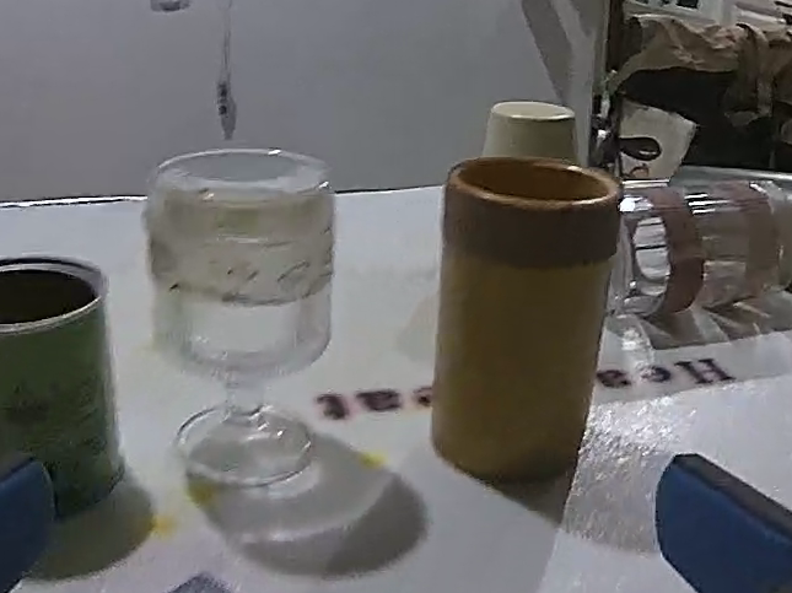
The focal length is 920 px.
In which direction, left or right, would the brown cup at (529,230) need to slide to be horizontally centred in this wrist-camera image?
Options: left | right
left
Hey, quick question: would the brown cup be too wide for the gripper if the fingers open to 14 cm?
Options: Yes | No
No
